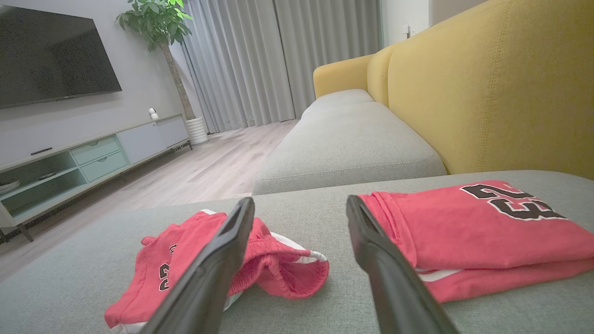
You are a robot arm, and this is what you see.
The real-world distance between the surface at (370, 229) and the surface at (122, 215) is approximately 67.1 centimeters.
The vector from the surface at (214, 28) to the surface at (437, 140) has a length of 401.3 centimeters.
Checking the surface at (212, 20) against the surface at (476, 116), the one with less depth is the surface at (476, 116).
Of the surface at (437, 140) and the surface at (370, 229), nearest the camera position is the surface at (370, 229).
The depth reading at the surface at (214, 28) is 349.1 centimeters.
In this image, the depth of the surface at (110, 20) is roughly 252.1 centimeters.
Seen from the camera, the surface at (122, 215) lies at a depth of 56.5 centimeters.
